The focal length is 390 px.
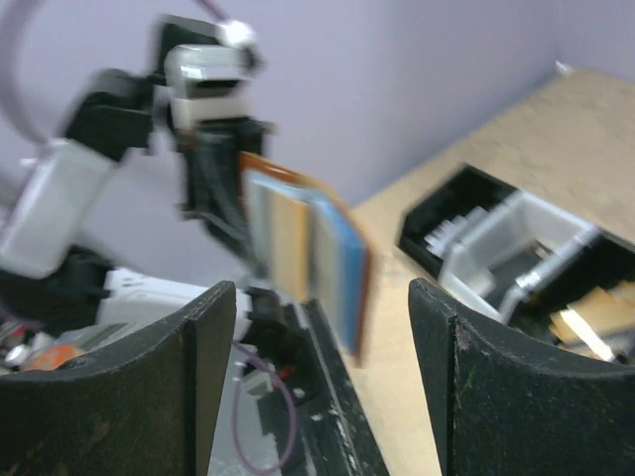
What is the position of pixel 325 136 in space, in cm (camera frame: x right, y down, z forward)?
(0.4, -21.5, 78.4)

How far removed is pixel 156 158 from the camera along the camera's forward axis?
718 mm

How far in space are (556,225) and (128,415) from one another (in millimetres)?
593

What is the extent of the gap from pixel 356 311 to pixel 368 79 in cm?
62.2

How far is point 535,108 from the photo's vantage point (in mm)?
781

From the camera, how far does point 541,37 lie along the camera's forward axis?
2.603 ft

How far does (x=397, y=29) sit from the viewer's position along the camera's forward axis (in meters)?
0.702

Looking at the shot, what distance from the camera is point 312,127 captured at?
2.511ft

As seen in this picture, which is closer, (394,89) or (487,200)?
(487,200)

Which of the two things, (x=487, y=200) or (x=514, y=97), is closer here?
(x=487, y=200)

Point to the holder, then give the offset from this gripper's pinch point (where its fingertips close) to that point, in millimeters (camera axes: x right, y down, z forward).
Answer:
(308, 258), offset (-10, -5, 130)

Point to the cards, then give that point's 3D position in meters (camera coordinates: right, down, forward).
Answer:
(293, 243), at (-0.022, 0.000, 0.277)

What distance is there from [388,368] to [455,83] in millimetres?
586

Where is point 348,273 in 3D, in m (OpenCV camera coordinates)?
(0.014, 0.017, 0.224)

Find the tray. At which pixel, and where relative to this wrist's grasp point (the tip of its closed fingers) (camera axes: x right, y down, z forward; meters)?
(495, 238), offset (0.262, -0.023, 0.440)

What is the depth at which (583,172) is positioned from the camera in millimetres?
636

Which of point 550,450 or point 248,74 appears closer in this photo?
point 550,450

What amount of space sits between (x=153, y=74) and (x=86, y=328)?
32.3 centimetres

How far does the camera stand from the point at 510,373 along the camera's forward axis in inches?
2.62

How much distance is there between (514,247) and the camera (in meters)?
0.603
